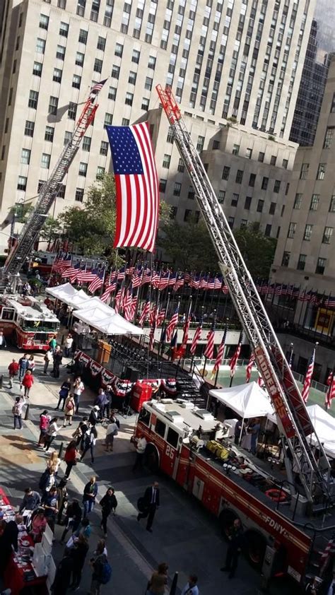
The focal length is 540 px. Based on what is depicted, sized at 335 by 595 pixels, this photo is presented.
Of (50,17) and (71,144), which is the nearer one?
(71,144)

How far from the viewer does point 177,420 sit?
17922 mm

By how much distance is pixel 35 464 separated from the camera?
1772cm

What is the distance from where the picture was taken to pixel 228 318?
46.5m

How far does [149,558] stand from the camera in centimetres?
1391

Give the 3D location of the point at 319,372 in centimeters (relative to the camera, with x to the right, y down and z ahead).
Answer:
(1257, 616, 4431)

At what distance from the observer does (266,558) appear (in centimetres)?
1370

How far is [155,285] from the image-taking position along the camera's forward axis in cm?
4025

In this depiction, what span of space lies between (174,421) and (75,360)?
10.7 m

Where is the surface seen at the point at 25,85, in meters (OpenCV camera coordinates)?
(-18.04, -26.91, 68.00)

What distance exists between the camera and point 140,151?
83.0 feet

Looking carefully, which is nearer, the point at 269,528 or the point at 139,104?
the point at 269,528

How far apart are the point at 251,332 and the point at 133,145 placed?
11999 mm

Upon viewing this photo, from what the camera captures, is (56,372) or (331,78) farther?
(331,78)

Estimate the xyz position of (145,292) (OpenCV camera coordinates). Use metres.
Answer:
(-2.42, -0.58, 58.44)

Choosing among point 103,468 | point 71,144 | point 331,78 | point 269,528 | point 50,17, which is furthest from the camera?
point 50,17

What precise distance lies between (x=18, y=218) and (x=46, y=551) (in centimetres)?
5960

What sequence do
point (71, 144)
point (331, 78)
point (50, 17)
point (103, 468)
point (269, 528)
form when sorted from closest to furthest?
point (269, 528)
point (103, 468)
point (71, 144)
point (331, 78)
point (50, 17)

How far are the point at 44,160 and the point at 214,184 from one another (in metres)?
24.6

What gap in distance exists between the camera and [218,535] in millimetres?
15766

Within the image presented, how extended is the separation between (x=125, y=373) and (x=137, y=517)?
964 cm

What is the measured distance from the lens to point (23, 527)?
40.4 feet

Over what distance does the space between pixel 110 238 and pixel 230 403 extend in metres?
35.0
